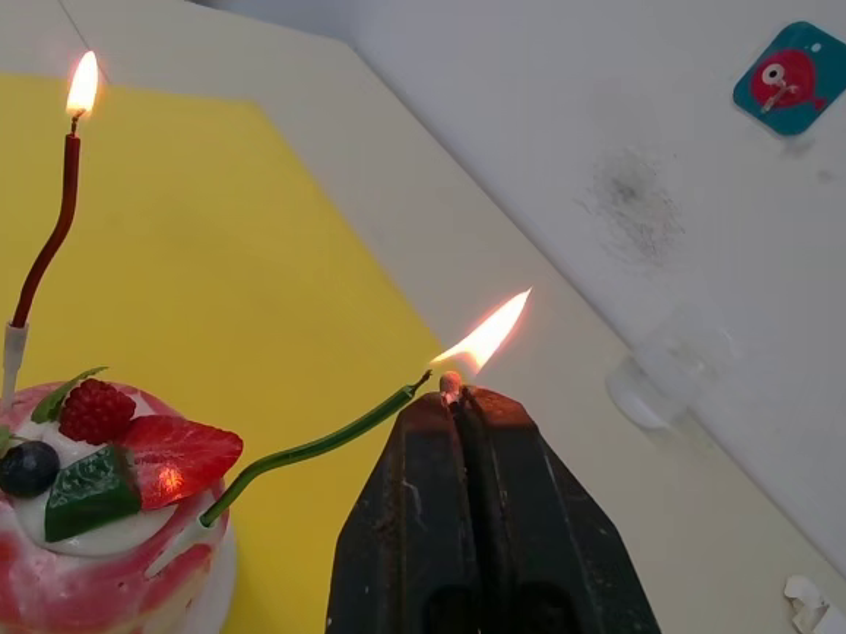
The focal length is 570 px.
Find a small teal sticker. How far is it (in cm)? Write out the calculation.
Pixel: (799, 69)
Edges: (764, 50), (829, 106)
Apparent span = √((829 - 764)² + (106 - 50)²) = 86 px
Physical span ≈ 7.3 cm
Distance = focal length × physical span / apparent span = 570 × 7.3 / 86 = 48.4 cm
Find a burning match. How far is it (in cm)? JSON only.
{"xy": [450, 383], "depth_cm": 10.1}
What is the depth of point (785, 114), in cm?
48.1
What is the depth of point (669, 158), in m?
0.550
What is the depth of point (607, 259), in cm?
60.6
